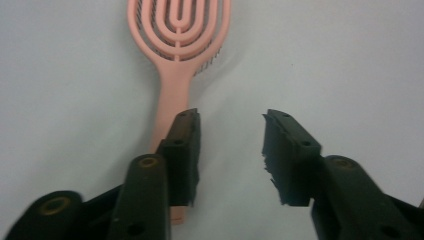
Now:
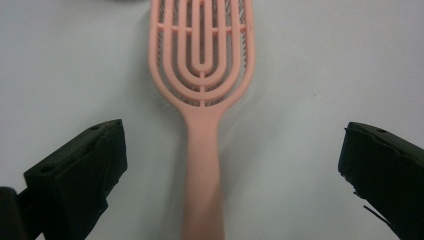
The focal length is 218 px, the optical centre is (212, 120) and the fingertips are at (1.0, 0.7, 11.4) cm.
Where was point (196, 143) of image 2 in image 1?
[167, 93]
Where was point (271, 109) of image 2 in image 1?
[247, 74]
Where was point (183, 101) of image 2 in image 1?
[158, 54]
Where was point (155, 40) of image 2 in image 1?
out of view
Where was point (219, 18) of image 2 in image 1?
out of view
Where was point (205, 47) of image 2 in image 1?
[184, 3]
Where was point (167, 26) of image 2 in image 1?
out of view
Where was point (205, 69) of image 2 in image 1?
[182, 25]
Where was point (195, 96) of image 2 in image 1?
[170, 50]
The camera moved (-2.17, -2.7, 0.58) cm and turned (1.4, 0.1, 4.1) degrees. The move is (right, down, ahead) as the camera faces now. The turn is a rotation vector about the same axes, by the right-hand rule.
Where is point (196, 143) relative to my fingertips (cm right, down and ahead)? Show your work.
In image 1: (167, 93)
Lens distortion: small
Without the rotation = (167, 93) rotated by (-1.4, -0.1, -4.1) degrees = (165, 102)
Disparity in y = 102 - 143 = -41 px
Pixels from centre = 102 - 120 = -18 px
Depth = (focal length * move down - pixels from centre * move ahead) / disparity = (218 * (-2.7) - (-18) * 0.58) / (-41) = (-588.6 - (-10.44)) / (-41) = -578.16 / (-41) = 14.1 cm
Right of the camera = (x - centre x) * depth / focal length = (196 - 212) * 14.1 / 218 = -1.0 cm
Down from the camera = (y - centre y) * depth / focal length = (143 - 120) * 14.1 / 218 = 1.5 cm
From the fingertips = (right, down, depth) - fingertips = (-1.0, 1.5, 14.1) - (1.0, 0.7, 11.4) = (-2.0, 0.8, 2.7) cm
Between the fingers? no
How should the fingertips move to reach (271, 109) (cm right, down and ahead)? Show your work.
In image 1: (247, 74)
Lens distortion: small
Without the rotation = (247, 74) rotated by (-1.4, -0.1, -4.1) degrees = (243, 77)
Disparity in y = 77 - 109 = -32 px
Pixels from centre = 77 - 120 = -43 px
Depth = (focal length * move down - pixels from centre * move ahead) / disparity = (218 * (-2.7) - (-43) * 0.58) / (-32) = (-588.6 - (-24.94)) / (-32) = -563.66 / (-32) = 17.6 cm
Right of the camera = (x - centre x) * depth / focal length = (271 - 212) * 17.6 / 218 = 4.8 cm
Down from the camera = (y - centre y) * depth / focal length = (109 - 120) * 17.6 / 218 = -0.9 cm
From the fingertips = (right, down, depth) - fingertips = (4.8, -0.9, 17.6) - (1.0, 0.7, 11.4) = (3.8, -1.6, 6.2) cm
Between the fingers? no
